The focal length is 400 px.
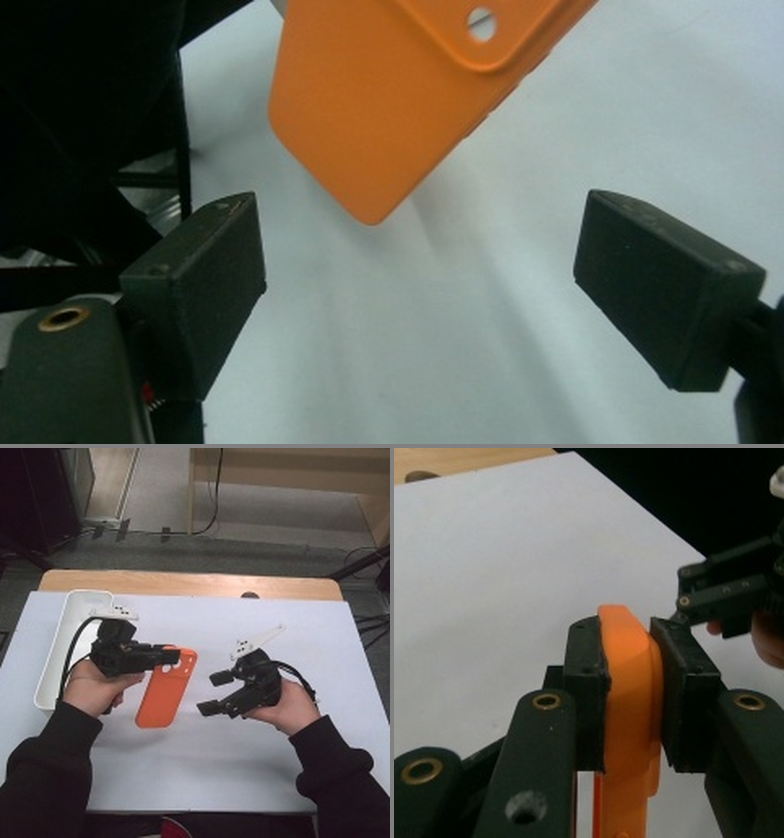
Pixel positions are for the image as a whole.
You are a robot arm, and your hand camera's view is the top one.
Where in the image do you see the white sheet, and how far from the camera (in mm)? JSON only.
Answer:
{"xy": [444, 368], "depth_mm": 187}

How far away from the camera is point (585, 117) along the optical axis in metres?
0.223

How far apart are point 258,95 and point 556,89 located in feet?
0.804

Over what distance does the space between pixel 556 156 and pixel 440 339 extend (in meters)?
0.116

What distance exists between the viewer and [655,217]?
7.1cm

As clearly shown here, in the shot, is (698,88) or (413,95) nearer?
(413,95)

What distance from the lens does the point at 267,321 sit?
237mm

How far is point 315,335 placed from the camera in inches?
8.68

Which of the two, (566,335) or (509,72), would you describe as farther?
(566,335)

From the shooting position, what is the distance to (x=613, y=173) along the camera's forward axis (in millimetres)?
202

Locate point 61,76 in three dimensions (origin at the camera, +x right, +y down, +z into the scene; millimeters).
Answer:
(-170, -75, 206)

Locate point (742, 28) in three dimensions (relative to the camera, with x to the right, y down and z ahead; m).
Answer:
(0.187, -0.103, 0.213)

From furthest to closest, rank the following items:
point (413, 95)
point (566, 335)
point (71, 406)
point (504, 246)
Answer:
point (504, 246) → point (566, 335) → point (413, 95) → point (71, 406)

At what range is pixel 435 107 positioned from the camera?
0.117 m

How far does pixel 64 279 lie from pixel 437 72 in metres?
0.338

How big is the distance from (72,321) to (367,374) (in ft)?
0.507

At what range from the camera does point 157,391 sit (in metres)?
0.068

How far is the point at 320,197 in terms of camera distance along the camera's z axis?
268mm
